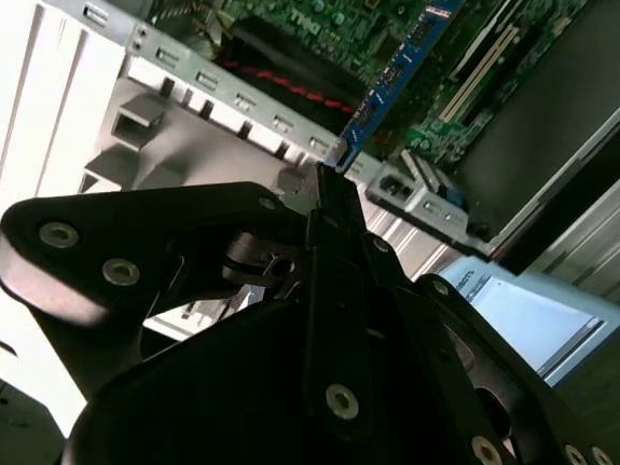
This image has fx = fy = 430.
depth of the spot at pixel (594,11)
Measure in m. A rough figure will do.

0.32 meters

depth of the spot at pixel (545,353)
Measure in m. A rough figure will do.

0.51 meters

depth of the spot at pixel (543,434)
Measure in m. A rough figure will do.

0.09 meters

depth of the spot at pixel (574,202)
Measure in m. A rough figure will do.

0.24 meters

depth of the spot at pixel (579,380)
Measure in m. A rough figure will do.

1.89 meters

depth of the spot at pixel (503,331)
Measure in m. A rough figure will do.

0.48 meters

